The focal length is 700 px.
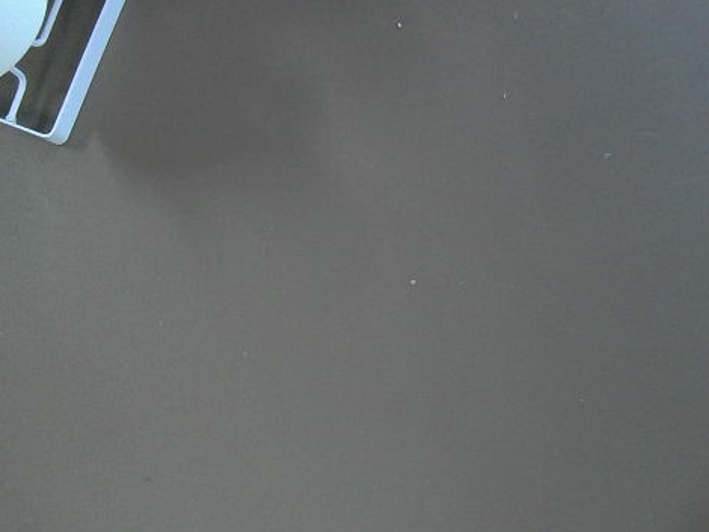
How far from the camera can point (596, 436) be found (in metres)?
0.339

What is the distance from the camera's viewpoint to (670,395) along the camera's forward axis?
0.337 m

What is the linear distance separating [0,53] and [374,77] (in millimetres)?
172

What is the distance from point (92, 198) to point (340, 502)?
0.669 feet

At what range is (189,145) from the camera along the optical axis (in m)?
0.375

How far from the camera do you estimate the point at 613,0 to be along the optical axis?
1.186ft

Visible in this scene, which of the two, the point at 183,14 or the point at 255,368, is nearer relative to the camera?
the point at 255,368

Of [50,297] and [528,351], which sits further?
[50,297]

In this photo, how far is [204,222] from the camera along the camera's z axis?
0.370m

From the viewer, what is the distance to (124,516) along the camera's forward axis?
357 millimetres

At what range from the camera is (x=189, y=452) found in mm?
357

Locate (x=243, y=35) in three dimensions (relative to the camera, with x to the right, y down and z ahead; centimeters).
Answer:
(-5.8, -12.2, 37.9)

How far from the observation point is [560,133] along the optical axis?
357 millimetres

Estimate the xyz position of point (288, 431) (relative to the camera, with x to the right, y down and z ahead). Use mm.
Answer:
(-33, 84, 353)

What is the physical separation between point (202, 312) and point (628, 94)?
24.4cm

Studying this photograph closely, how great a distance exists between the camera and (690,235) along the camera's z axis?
0.345 m

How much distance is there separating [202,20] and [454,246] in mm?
180

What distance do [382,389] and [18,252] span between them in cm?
20.5

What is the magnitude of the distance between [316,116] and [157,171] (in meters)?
0.088

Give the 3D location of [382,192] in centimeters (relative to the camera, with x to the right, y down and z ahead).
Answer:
(1.4, -3.8, 36.2)
